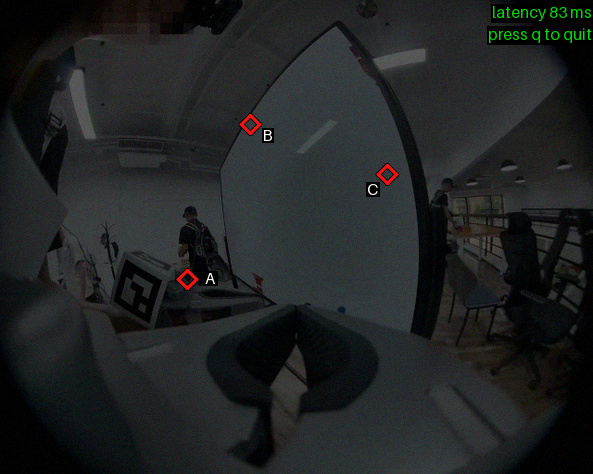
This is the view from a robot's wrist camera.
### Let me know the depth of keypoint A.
Around 17.2 centimetres.

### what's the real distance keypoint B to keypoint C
Best guess: 65.9 centimetres.

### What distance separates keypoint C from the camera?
19.6 centimetres from the camera.

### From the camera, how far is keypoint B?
I'd estimate 53.6 centimetres.

